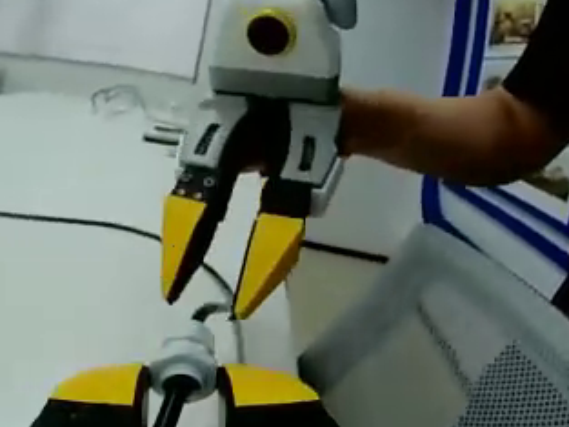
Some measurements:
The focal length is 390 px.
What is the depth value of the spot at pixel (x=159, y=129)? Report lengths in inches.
47.6 inches.
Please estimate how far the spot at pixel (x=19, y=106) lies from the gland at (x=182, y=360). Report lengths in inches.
57.3 inches.
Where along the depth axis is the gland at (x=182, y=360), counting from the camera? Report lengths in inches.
4.4 inches.
